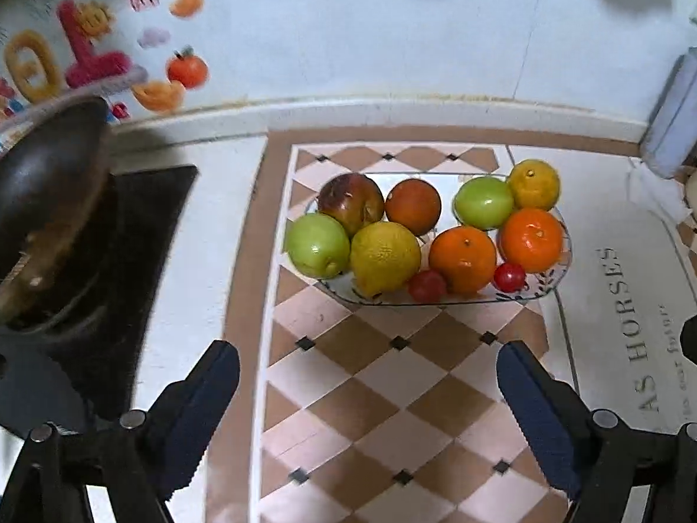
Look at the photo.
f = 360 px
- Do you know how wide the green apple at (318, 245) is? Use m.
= 0.055
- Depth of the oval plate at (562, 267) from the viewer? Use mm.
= 318
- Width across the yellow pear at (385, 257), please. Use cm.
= 6.1
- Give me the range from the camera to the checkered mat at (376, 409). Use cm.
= 27.7
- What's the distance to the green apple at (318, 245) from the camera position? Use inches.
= 11.1
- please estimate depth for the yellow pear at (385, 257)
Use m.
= 0.288
